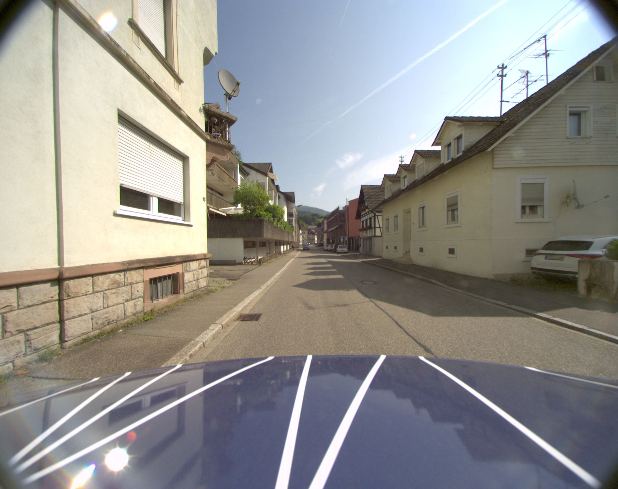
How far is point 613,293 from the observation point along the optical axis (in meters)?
5.16

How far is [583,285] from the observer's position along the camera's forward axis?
5621 mm

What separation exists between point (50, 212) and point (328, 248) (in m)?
48.7

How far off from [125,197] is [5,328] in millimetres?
2476

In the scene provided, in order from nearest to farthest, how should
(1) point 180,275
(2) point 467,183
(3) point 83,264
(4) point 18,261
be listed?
(4) point 18,261 < (3) point 83,264 < (1) point 180,275 < (2) point 467,183

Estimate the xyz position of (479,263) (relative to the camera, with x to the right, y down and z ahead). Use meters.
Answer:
(7.12, 0.68, 9.12)

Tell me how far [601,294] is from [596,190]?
19.8 feet

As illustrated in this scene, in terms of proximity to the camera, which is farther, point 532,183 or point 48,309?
point 532,183

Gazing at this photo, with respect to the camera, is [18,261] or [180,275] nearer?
[18,261]

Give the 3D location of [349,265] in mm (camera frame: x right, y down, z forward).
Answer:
(3117, 1464, 17278)

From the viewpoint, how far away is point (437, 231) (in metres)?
12.3

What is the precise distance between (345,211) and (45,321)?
168 ft

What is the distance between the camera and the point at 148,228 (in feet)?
14.3

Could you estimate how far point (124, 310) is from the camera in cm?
371

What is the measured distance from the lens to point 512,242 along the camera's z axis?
333 inches

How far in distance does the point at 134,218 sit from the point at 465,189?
480 inches

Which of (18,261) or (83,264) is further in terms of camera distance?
(83,264)

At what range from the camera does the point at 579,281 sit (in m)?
5.67

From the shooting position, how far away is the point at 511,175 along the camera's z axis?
8400 mm

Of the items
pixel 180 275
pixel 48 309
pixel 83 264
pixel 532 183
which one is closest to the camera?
pixel 48 309

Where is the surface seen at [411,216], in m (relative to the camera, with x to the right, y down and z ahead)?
(7.16, -2.15, 15.38)

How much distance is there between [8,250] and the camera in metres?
2.40

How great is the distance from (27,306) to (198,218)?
3.95 meters
